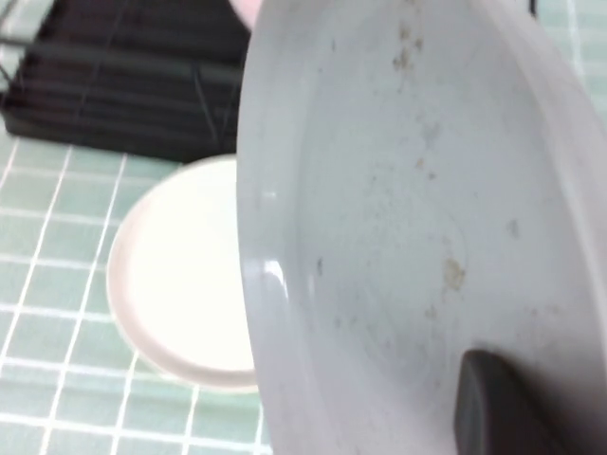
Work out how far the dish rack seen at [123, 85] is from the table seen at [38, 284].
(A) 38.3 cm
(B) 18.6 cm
B
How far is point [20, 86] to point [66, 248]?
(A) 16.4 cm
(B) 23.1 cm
A
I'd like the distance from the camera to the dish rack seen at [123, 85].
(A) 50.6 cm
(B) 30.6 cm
A
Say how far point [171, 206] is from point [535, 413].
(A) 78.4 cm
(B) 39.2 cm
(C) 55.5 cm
B
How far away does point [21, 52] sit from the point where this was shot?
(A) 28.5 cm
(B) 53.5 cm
B
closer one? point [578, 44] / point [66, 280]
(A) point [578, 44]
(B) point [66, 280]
B
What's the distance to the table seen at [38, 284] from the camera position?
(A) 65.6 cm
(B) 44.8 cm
B
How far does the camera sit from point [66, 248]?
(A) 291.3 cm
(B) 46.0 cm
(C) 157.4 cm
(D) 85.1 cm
B
